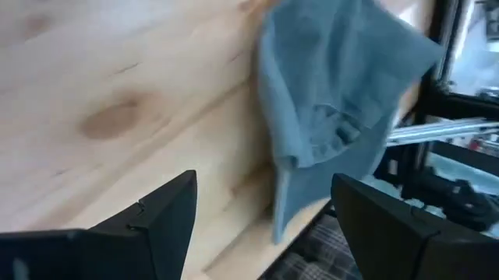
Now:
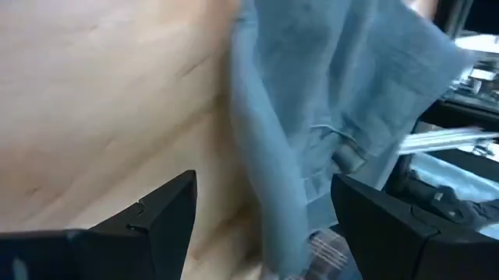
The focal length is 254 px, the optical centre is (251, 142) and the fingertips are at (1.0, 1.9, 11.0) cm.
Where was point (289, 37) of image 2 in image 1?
[295, 37]
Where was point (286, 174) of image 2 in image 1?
[294, 143]
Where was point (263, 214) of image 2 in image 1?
[278, 174]
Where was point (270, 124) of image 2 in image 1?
[284, 99]
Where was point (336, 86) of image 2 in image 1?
[334, 75]
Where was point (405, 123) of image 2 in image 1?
[390, 101]
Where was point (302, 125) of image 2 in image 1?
[307, 101]
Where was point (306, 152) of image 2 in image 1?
[313, 125]
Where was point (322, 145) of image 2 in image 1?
[327, 122]
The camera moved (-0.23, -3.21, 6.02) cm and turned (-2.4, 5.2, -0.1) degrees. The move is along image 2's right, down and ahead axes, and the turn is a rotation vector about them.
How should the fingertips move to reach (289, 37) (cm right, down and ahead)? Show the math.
Same point in image 1: (295, 37)
Lens distortion: small
Corrected for the turn = (295, 37) rotated by (2.4, -5.2, 0.1) degrees = (272, 26)
Shift in x = 272 - 289 = -17 px
Pixels from centre = 272 - 251 = 21 px
Depth = (focal length * move right - pixels from centre * move ahead) / shift = (254 * (-0.23) - 21 * 6.02) / (-17) = (-58.42 - 126.42) / (-17) = -184.84 / (-17) = 10.9 cm
Right of the camera = (x - centre x) * depth / focal length = (289 - 251) * 10.9 / 254 = 1.6 cm
Down from the camera = (y - centre y) * depth / focal length = (37 - 142) * 10.9 / 254 = -4.5 cm
Offset = (right, down, depth) - fingertips = (1.6, -4.5, 10.9) - (1.0, 1.9, 11.0) = (0.6, -6.4, -0.1) cm
Would the fingertips close on that exact spot? no
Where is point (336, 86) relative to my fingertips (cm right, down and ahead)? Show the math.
Same point in image 1: (334, 75)
Lens distortion: small
Corrected for the turn = (334, 75) rotated by (2.4, -5.2, 0.1) degrees = (310, 65)
Shift in x = 310 - 336 = -26 px
Pixels from centre = 310 - 251 = 59 px
Depth = (focal length * move right - pixels from centre * move ahead) / shift = (254 * (-0.23) - 59 * 6.02) / (-26) = (-58.42 - 355.18) / (-26) = -413.6 / (-26) = 15.9 cm
Right of the camera = (x - centre x) * depth / focal length = (336 - 251) * 15.9 / 254 = 5.3 cm
Down from the camera = (y - centre y) * depth / focal length = (86 - 142) * 15.9 / 254 = -3.5 cm
Offset = (right, down, depth) - fingertips = (5.3, -3.5, 15.9) - (1.0, 1.9, 11.0) = (4.3, -5.4, 4.9) cm
Would the fingertips close on that exact spot? no
